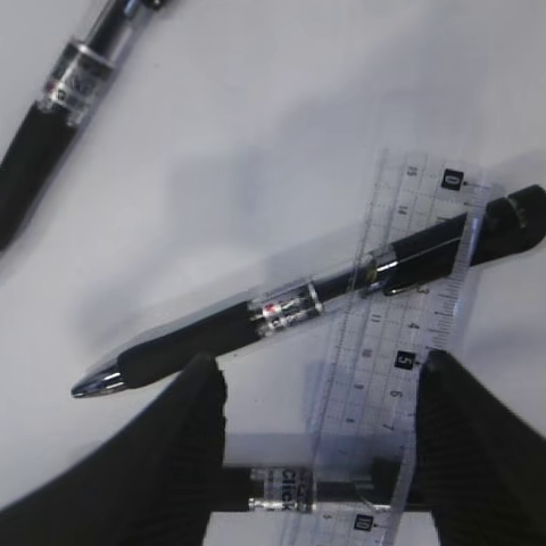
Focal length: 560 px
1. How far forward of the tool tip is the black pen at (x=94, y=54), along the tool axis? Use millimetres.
46
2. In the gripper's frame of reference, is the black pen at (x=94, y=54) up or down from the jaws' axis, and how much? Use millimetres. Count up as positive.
60
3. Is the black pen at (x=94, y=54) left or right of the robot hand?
left
